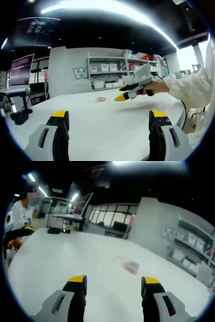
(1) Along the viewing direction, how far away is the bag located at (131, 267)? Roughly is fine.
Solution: Maybe 316 millimetres.
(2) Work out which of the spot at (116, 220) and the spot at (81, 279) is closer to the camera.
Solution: Going with the spot at (81, 279).
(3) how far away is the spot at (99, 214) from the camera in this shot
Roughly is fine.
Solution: It's roughly 4930 millimetres from the lens.
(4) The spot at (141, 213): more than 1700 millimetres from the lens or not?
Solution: yep
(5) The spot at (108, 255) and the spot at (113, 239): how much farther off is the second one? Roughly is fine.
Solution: 484 millimetres more distance.
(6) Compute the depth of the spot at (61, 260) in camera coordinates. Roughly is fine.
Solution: Roughly 188 millimetres from the viewpoint.
